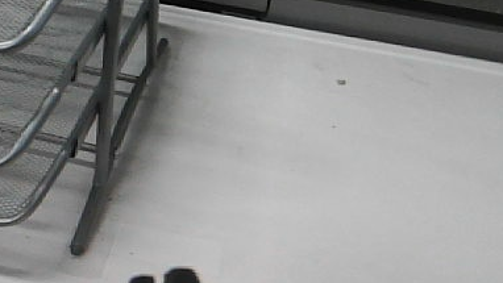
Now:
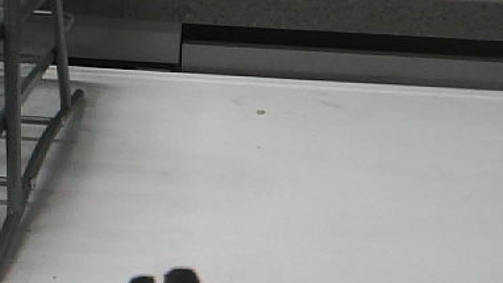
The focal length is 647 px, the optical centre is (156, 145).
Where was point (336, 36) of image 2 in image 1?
[433, 5]
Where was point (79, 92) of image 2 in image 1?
[164, 42]
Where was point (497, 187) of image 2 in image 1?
out of view
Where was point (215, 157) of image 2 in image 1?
[289, 133]
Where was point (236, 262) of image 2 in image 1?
[297, 258]
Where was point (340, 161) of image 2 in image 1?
[413, 152]
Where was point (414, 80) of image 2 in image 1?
out of view
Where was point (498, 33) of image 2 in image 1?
out of view
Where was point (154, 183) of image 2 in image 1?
[228, 158]
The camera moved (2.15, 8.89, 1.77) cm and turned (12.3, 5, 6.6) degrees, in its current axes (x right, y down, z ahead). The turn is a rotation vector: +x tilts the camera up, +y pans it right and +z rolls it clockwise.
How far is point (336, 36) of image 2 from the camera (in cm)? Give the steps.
Same point in image 1: (433, 5)
Lens distortion: small
With the camera's turn undone = (433, 5) rotated by (-12.3, -5, -6.6) degrees = (353, 122)
Parallax in y = 122 − 36 = 86 px
Pixels from centre = 122 − 145 = -23 px
Depth = (focal length × move down − pixels from centre × move ahead) / parallax = (647 × 8.89 − (-23) × 1.77) / 86 = (5751.83 − (-40.71)) / 86 = 5792.54 / 86 = 67.4 cm
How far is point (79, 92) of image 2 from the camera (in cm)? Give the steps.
Same point in image 1: (164, 42)
Lens distortion: small
With the camera's turn undone = (164, 42) rotated by (-12.3, -5, -6.6) degrees = (104, 184)
Parallax in y = 184 − 92 = 92 px
Pixels from centre = 184 − 145 = 39 px
Depth = (focal length × move down − pixels from centre × move ahead) / parallax = (647 × 8.89 − 39 × 1.77) / 92 = (5751.83 − 69.03) / 92 = 5682.8 / 92 = 61.8 cm
